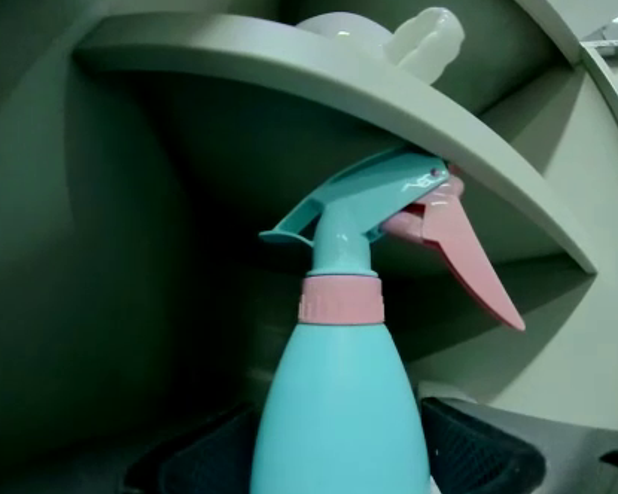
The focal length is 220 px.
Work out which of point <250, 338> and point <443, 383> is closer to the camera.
point <443, 383>
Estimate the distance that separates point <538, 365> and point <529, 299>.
57 millimeters
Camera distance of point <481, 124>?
68 millimeters
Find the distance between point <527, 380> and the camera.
110 millimeters
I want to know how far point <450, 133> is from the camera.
65 millimeters
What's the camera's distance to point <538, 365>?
107 millimeters
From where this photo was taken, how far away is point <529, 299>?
136 millimeters
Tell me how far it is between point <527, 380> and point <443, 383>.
89 millimeters
